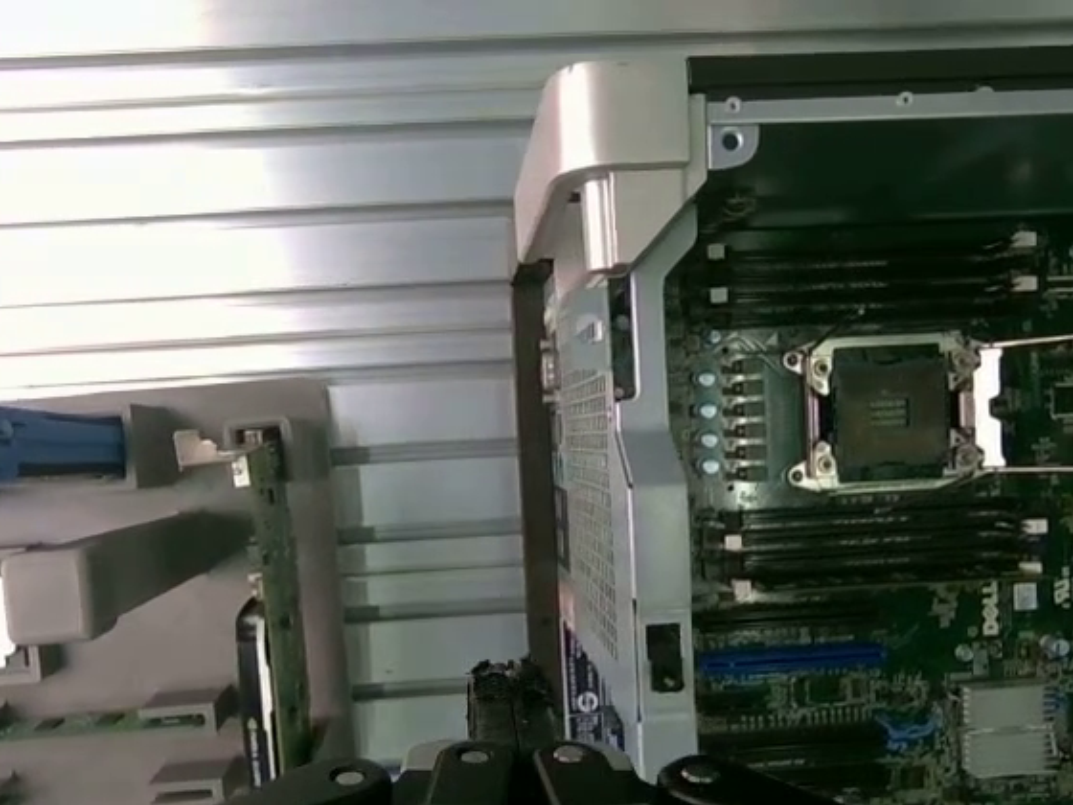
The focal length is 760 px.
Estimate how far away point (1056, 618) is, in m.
0.372
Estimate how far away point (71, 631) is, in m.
0.231
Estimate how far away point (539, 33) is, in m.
0.370
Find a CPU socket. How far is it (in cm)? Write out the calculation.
Location: (888, 397)
Endpoints: (804, 416), (975, 409)
Size in pixels = √((975 - 804)² + (416 - 409)²) = 171 px
True size ≈ 8.4 cm
Distance = focal length × true size / size in pixels = 760 × 8.4 / 171 = 37.3 cm
